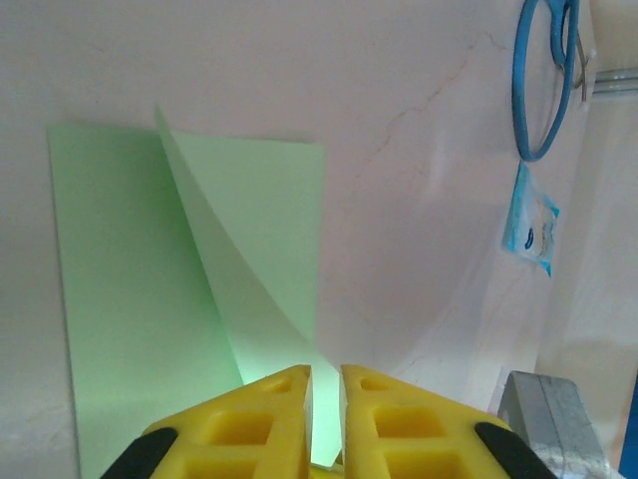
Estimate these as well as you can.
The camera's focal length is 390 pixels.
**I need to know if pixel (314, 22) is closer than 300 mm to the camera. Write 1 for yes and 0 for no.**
1

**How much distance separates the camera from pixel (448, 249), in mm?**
289 mm

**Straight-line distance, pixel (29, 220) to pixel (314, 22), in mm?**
123 mm

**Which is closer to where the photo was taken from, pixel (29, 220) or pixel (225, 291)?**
pixel (29, 220)

